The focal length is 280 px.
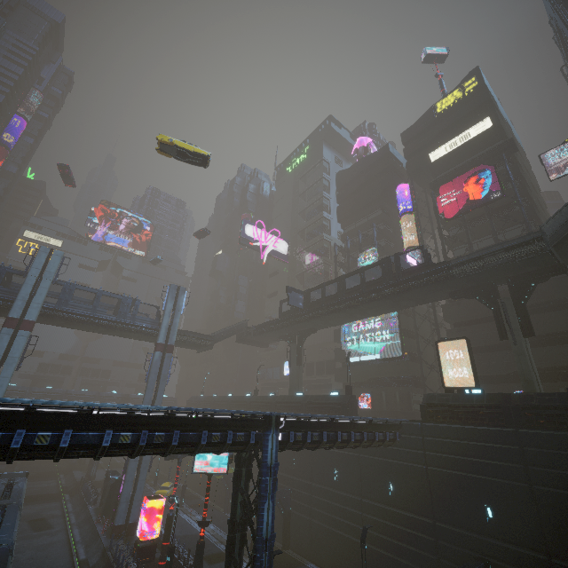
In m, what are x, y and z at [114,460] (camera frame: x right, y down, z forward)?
(-39.16, 40.59, 65.44)

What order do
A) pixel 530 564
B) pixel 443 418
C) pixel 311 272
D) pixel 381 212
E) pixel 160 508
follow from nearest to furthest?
pixel 530 564, pixel 443 418, pixel 160 508, pixel 381 212, pixel 311 272

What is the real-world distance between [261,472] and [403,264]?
2532 cm

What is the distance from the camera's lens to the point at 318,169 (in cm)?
7375

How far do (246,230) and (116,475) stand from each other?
48458mm

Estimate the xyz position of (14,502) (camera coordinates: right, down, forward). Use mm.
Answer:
(-22718, 18451, 23953)

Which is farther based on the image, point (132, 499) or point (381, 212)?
point (381, 212)

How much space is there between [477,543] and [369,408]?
19.8 metres

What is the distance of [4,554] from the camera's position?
15211mm

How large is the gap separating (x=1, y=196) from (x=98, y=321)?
7898cm

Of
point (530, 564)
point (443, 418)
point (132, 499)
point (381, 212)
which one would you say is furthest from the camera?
point (381, 212)

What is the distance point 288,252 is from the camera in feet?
236

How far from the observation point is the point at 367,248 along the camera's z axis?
47156mm

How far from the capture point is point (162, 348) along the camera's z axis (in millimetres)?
35312

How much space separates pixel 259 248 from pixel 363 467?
50441 millimetres

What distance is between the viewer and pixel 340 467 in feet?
85.6

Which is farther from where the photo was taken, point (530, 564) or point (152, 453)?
point (530, 564)

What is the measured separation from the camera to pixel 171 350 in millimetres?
35906

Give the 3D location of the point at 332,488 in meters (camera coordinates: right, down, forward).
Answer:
(4.48, 18.94, 26.30)

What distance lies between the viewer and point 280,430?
16531 millimetres

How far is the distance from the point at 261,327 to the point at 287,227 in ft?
127

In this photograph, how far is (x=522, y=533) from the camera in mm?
15945
